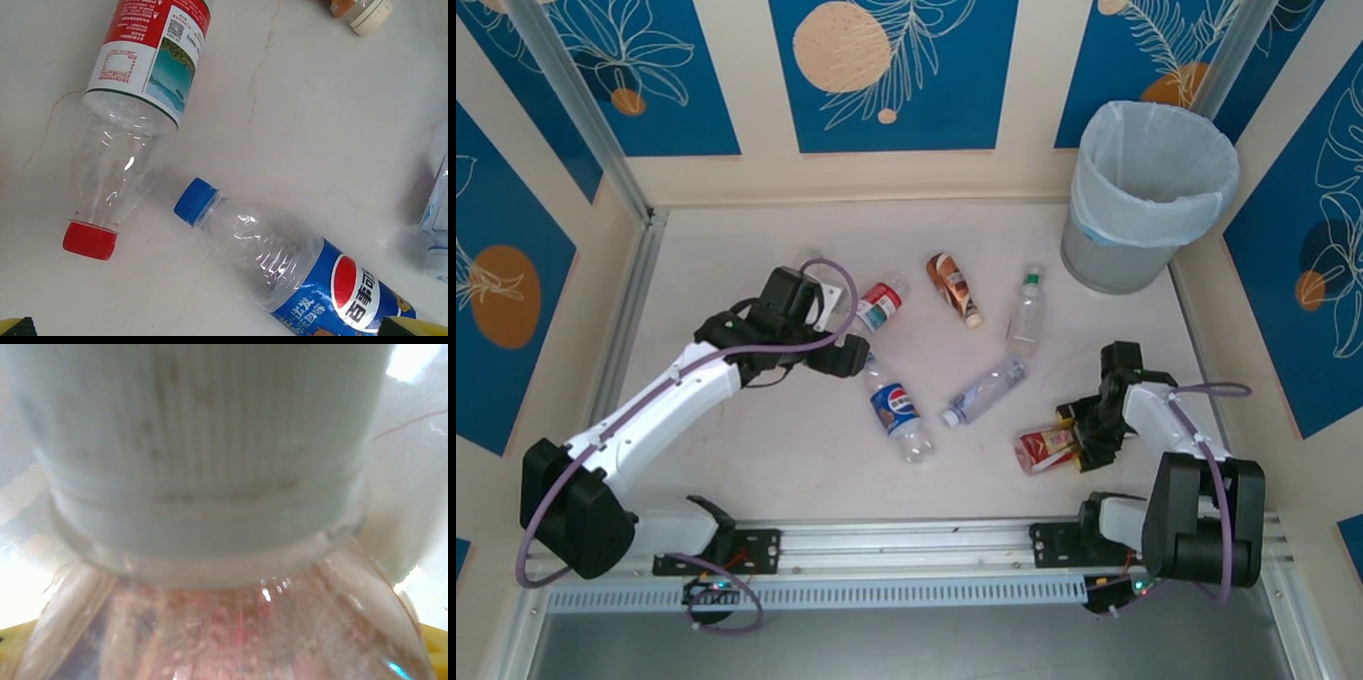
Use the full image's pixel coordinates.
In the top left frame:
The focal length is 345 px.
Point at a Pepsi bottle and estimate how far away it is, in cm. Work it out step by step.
Position in the image: (303, 277)
Opposite edges: (263, 306), (318, 235)
Apparent span = sqrt((318 - 263)**2 + (306 - 235)**2) = 90 px
Real span ~ 5.9 cm
Distance = focal length * real span / apparent span = 345 * 5.9 / 90 = 22.6 cm
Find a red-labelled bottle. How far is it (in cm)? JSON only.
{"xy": [142, 85], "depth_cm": 21.3}
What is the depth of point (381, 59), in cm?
30.6
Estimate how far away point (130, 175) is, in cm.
23.1
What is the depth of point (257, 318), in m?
0.256
